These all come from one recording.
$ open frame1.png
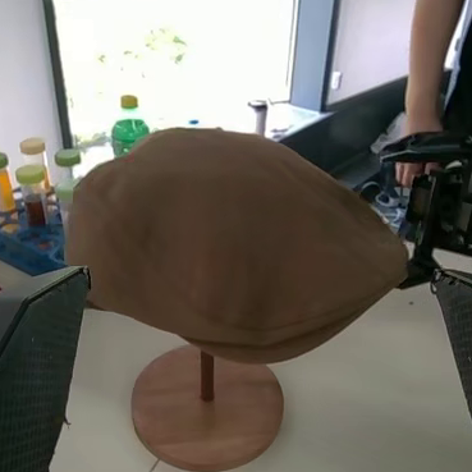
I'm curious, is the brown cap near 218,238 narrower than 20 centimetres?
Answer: yes
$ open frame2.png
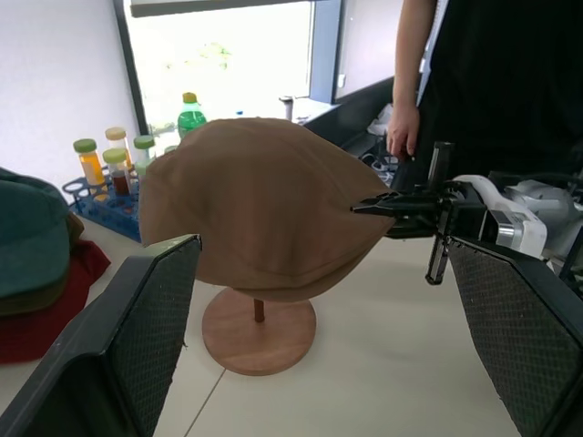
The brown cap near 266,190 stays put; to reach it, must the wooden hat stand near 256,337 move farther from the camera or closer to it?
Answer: closer
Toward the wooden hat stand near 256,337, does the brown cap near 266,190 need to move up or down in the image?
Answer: down
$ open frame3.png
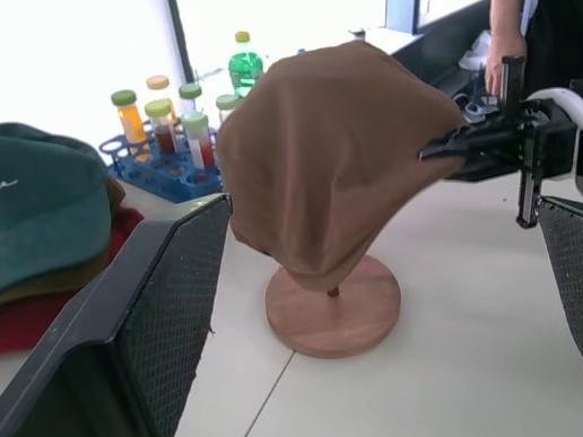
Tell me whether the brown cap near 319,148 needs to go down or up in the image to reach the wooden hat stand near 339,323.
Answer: down
